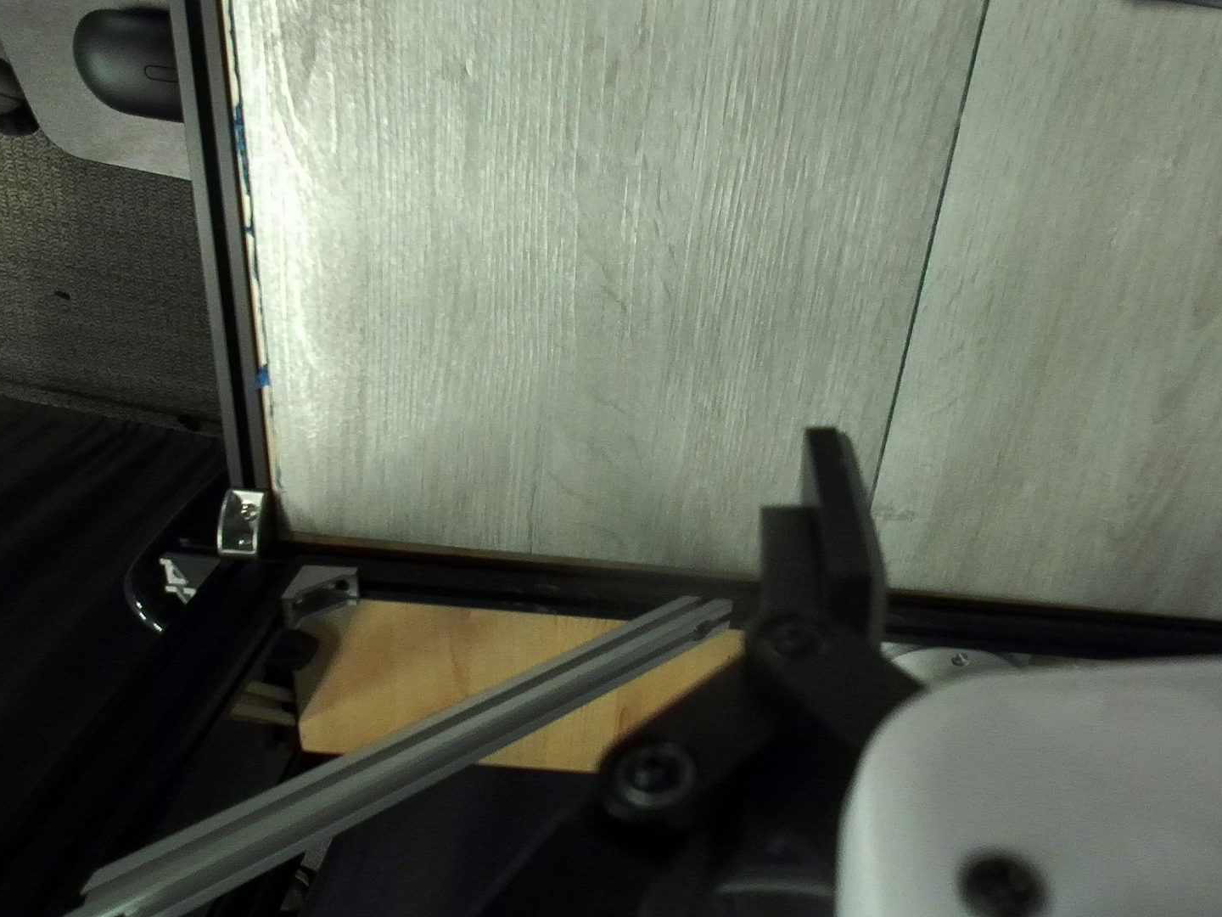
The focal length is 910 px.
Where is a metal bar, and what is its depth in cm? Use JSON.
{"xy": [300, 816], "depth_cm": 34.4}
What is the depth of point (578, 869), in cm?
9.2
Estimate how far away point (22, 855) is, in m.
0.299
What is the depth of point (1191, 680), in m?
0.082
